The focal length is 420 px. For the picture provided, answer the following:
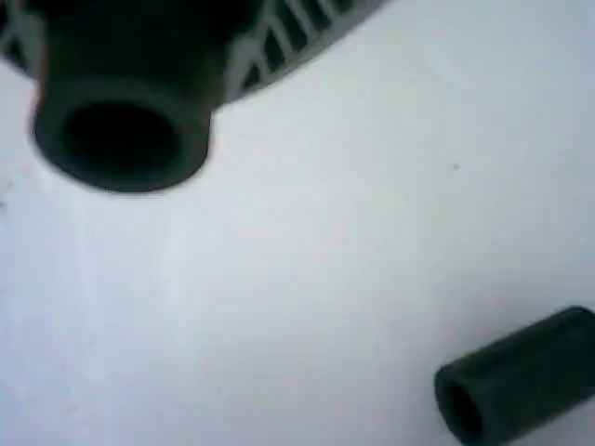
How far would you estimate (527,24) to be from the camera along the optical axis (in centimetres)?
17.5

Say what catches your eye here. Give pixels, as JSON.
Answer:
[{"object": "held sleeve", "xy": [122, 130]}]

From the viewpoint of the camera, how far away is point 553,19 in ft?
0.570

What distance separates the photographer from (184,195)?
0.717ft

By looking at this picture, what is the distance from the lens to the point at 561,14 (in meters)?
0.173

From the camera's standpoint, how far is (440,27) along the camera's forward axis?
0.179 m

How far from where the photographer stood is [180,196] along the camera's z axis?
21.9cm
